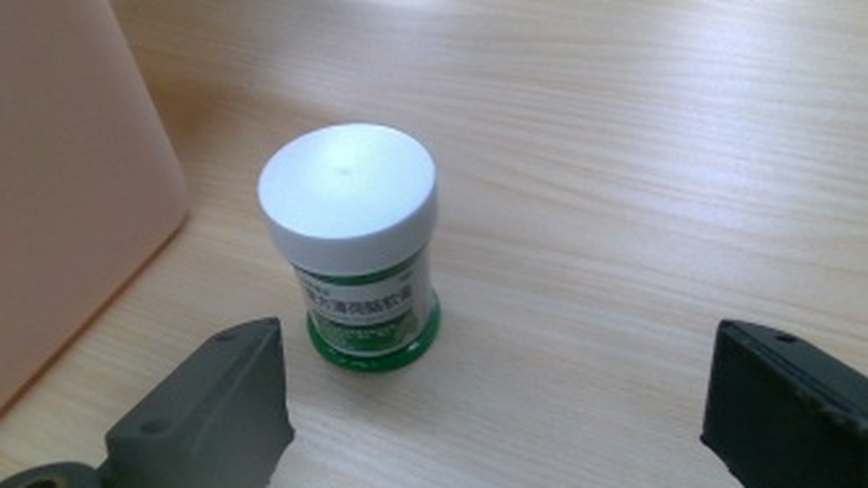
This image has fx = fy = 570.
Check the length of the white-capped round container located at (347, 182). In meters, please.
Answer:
It measures roughly 0.064 m.
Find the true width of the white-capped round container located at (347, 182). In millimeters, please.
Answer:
Around 32 mm across.
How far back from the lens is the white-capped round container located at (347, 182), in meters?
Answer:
0.127 m.
